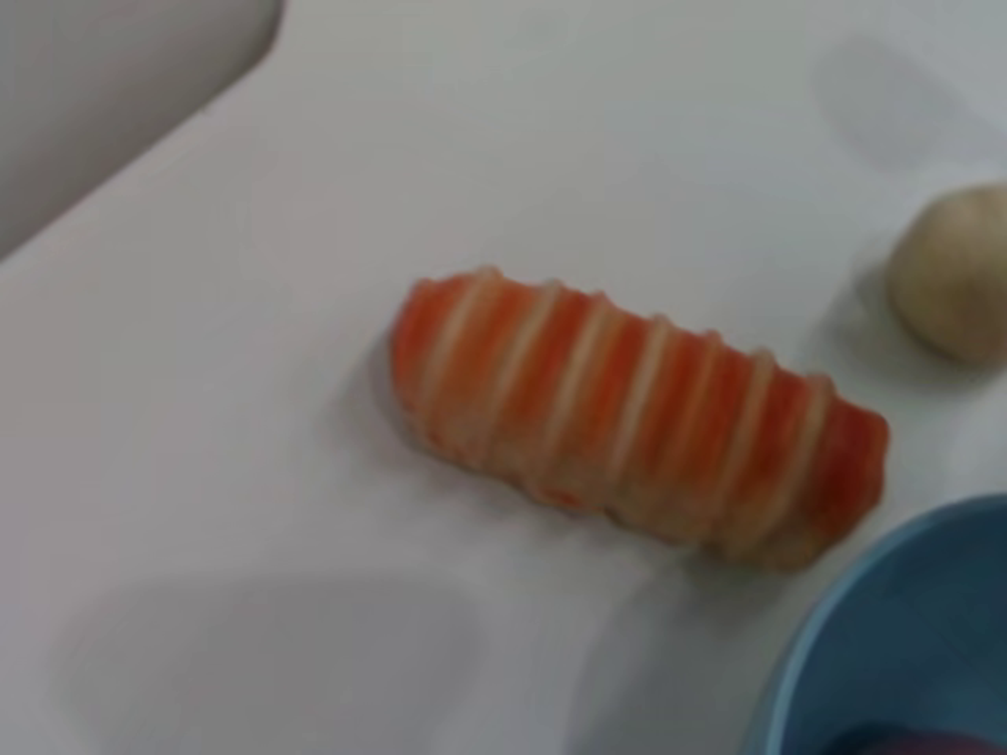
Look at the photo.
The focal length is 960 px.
[request] 13 centimeters of clearance, enough for the orange ridged roll at x=614, y=412?
[reply] Yes
[request] Give me a length estimate for the orange ridged roll at x=614, y=412. (in centimetres) Leave out the unit.
[reply] 13.9
